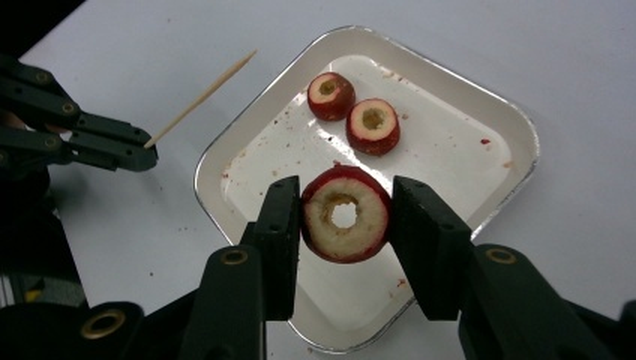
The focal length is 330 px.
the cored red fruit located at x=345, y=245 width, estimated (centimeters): 2.2
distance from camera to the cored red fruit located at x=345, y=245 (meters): 0.083
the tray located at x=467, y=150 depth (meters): 0.171
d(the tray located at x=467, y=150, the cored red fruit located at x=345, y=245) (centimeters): 11.8
